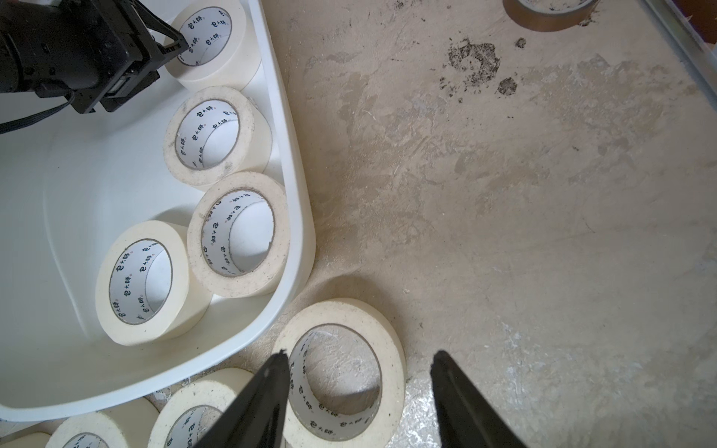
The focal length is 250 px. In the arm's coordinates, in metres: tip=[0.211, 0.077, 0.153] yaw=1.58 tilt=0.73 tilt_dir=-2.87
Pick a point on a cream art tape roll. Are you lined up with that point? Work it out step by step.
Cream art tape roll: pixel (153, 299)
Going straight down, the gripper lands at: (391, 323)
Error right in the picture ≈ -0.275 m
Error up in the picture ≈ 0.012 m
Picture right, in the arm's axes = (cos(yaw), sin(yaw)) = (cos(1.58), sin(1.58)) = (-0.009, 1.000)
Picture up, in the arm's axes = (-sin(yaw), cos(yaw)) = (-1.000, -0.009)
Move = error right · picture right + error up · picture up = -0.275 · (-0.009, 1.000) + 0.012 · (-1.000, -0.009) = (-0.010, -0.275) m
Target = tip + move = (0.211, 0.077) + (-0.010, -0.275) = (0.201, -0.198) m
Distance to move = √((-0.010)² + (-0.275)²) = 0.275 m
Lined up (within 0.02 m)? 0.275 ≥ 0.02, so no
